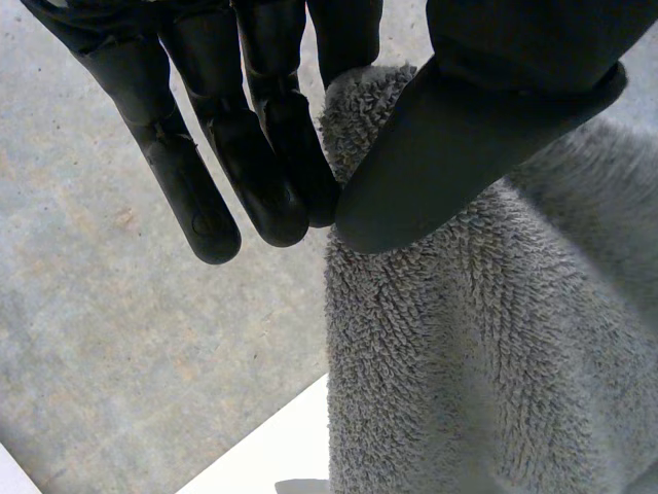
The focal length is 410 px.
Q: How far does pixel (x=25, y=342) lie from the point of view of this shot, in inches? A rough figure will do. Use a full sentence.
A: From where the picture was taken, pixel (x=25, y=342) is about 24 inches away.
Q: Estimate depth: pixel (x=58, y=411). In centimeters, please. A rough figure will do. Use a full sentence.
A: Pixel (x=58, y=411) sits 62 centimeters from the camera.
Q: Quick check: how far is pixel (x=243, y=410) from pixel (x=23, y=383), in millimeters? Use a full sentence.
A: The real-world distance between pixel (x=243, y=410) and pixel (x=23, y=383) is approximately 337 millimeters.
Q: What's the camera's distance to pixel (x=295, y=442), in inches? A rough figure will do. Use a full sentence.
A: Pixel (x=295, y=442) appears at a camera distance of 23 inches.
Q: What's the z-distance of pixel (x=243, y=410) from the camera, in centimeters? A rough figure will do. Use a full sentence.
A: From where the picture was taken, pixel (x=243, y=410) is about 68 centimeters away.
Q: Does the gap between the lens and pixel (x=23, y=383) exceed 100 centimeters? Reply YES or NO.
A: NO
